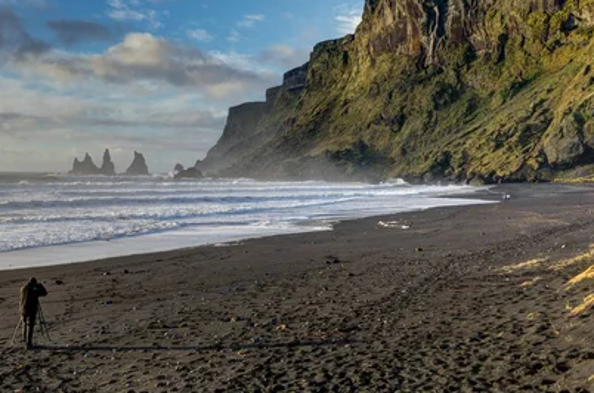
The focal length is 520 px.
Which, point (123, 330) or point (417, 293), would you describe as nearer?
point (123, 330)

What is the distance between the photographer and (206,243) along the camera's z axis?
26.8 metres

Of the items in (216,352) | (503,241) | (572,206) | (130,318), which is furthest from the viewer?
(572,206)

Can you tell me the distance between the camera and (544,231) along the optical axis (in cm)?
2644

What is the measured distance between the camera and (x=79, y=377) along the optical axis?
30.3 feet

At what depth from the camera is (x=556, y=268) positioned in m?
15.9

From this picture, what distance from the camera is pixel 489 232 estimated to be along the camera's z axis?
90.6ft

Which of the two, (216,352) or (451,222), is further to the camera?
(451,222)

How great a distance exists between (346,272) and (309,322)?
631 centimetres

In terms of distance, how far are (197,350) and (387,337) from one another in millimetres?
3895

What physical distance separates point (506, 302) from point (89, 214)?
35934mm

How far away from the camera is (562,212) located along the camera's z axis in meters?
36.6

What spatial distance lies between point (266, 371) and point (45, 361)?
14.8 feet

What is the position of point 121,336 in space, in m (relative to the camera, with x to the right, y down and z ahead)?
(-4.00, 3.18, 11.64)

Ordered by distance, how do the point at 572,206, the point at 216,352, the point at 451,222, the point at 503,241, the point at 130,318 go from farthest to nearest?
the point at 572,206 > the point at 451,222 > the point at 503,241 > the point at 130,318 > the point at 216,352

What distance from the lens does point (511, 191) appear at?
232 ft

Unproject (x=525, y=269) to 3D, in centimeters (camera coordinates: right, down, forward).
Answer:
(699, 224, 1658)

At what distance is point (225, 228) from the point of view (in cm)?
3365

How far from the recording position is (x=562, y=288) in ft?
42.8

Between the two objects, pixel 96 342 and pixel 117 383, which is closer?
pixel 117 383

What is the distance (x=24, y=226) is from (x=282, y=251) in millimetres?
20175

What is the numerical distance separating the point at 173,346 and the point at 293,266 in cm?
931

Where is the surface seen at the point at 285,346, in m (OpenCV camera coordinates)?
(-0.24, 3.03, 10.58)
